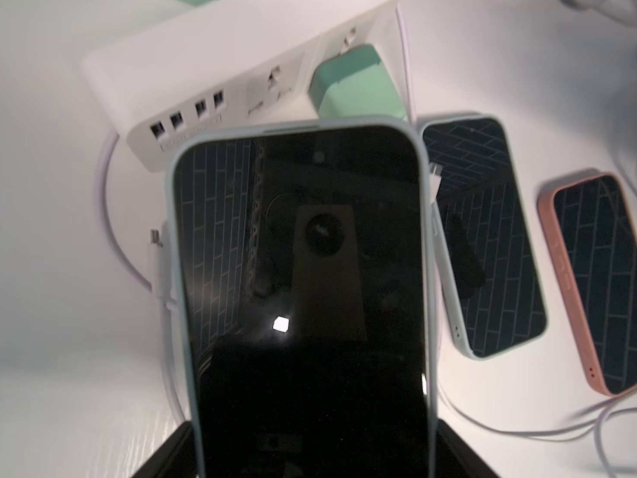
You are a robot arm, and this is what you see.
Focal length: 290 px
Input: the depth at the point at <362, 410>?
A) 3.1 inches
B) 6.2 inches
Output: A
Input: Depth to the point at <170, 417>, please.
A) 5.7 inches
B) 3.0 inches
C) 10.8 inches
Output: A
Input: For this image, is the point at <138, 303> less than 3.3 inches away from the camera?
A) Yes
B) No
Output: B
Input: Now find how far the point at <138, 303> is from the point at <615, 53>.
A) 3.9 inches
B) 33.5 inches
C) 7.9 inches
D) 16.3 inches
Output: D
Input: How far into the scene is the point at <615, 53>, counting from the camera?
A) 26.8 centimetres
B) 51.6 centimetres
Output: A
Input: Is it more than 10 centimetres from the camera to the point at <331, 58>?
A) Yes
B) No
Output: A
